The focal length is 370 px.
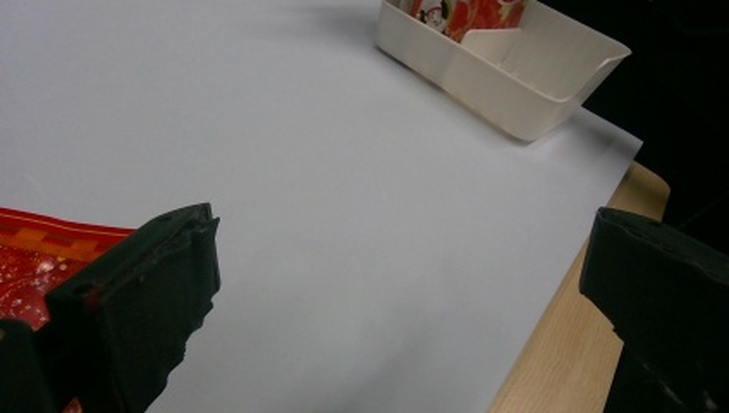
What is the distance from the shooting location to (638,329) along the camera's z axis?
7.1cm

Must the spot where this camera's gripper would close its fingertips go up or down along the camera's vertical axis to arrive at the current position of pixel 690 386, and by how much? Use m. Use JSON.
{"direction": "down", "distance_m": 0.022}

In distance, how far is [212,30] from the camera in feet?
1.123

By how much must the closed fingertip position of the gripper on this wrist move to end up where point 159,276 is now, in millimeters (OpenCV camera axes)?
(-46, 6, -48)

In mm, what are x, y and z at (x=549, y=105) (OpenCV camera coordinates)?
(160, -86, 319)

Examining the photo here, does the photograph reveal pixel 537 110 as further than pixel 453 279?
Yes

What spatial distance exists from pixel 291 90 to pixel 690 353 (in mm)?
297

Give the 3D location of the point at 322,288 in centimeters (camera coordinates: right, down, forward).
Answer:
(-2.0, 4.1, 18.4)

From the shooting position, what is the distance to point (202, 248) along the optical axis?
0.253 feet

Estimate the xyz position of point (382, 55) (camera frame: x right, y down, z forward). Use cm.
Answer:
(2.2, -16.7, 41.5)

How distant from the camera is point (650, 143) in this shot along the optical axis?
47.0cm

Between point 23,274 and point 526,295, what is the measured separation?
24.3cm

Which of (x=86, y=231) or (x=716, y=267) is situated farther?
(x=86, y=231)

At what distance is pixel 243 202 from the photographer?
0.682 feet

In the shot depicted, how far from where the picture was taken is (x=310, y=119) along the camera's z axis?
0.285m

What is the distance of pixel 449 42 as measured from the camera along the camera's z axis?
0.349 metres

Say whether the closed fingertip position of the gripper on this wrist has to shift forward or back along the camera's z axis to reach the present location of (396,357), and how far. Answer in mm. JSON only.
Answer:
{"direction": "forward", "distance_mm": 57}

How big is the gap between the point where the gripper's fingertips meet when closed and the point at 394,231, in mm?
115

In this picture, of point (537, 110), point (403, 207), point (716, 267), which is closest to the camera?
point (716, 267)

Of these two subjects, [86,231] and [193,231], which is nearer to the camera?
[193,231]

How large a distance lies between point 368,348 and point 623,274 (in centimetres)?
11.8

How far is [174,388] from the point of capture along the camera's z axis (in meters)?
0.136

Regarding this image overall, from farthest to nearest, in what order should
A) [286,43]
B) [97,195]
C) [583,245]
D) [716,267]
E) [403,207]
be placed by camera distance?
1. [286,43]
2. [583,245]
3. [403,207]
4. [97,195]
5. [716,267]

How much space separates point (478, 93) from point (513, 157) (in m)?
0.070

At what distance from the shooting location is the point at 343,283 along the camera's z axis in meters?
0.190

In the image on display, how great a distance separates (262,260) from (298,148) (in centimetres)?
9.7

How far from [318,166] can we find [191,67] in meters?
0.137
